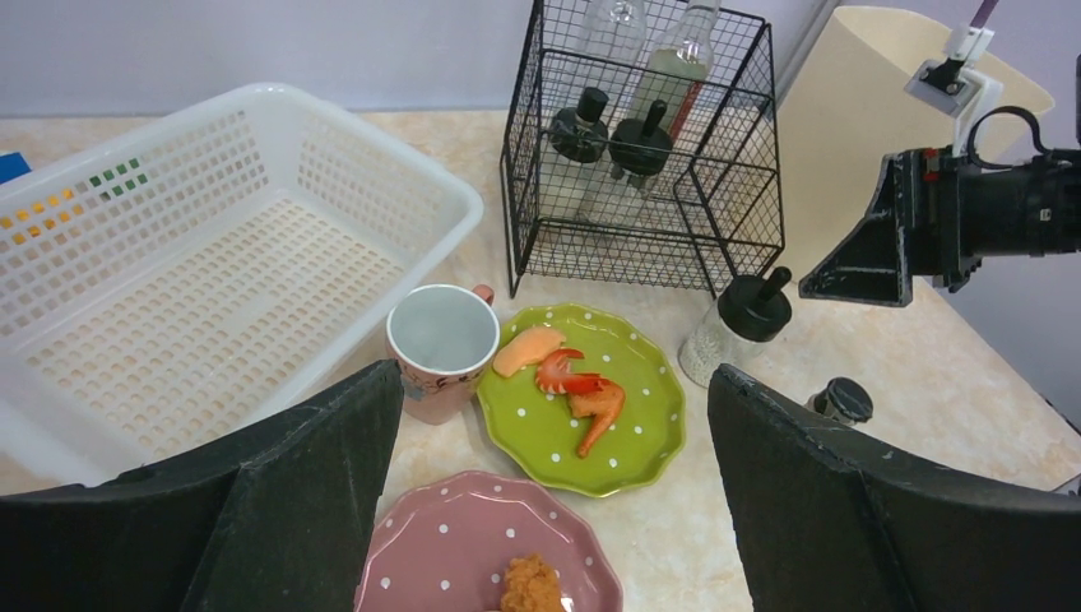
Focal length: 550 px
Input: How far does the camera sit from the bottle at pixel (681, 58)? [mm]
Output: Its depth is about 544 millimeters.
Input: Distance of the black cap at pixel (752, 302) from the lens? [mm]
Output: Its depth is about 489 millimeters.
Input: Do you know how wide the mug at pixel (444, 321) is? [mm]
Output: Probably around 74 millimeters.
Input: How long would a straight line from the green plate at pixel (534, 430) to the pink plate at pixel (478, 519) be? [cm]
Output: Approximately 9.0 centimeters.
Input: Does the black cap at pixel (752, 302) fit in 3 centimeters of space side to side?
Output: No.
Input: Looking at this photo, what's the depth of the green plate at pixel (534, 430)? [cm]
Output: 47.3 centimeters, roughly.
